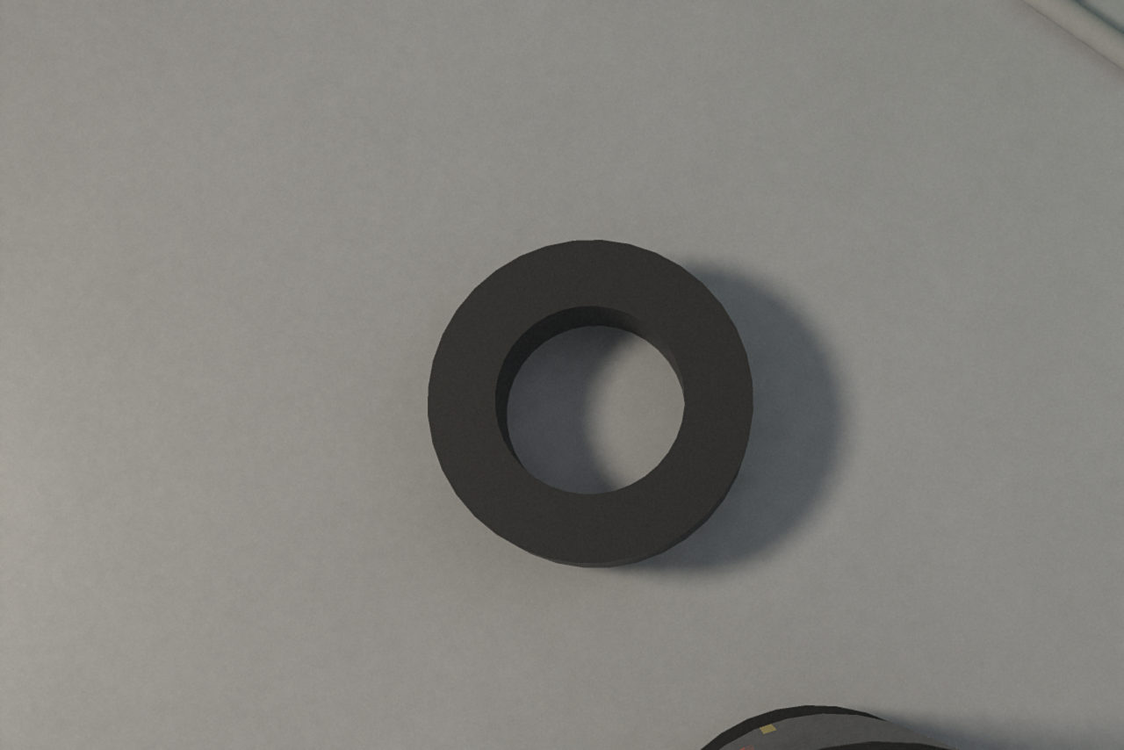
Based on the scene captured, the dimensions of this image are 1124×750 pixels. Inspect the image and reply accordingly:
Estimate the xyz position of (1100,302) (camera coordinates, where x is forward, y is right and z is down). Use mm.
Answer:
(310, 95, -13)

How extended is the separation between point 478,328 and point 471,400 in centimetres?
1.2

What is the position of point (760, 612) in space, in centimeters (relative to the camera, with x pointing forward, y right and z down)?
(30.7, 3.5, 4.1)

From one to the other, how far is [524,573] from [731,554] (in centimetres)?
3.7

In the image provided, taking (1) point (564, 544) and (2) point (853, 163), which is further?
(2) point (853, 163)

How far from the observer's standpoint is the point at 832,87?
0.320m

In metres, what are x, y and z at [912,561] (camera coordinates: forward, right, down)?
(0.306, 0.061, 0.033)

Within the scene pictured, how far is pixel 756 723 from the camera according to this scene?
0.282 meters

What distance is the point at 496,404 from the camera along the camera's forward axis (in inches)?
11.76

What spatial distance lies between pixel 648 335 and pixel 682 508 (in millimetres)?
33

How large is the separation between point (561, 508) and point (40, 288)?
0.357 feet

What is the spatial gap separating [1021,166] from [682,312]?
0.070 metres

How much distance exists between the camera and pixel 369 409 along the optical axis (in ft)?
1.042

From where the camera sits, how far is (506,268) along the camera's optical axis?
300 millimetres

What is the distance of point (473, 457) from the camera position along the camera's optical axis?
0.295m

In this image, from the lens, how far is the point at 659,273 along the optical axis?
298 millimetres

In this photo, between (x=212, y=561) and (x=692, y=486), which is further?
(x=212, y=561)

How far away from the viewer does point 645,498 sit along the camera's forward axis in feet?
0.959

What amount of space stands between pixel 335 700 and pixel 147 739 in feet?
0.112

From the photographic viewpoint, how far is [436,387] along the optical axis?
0.977ft
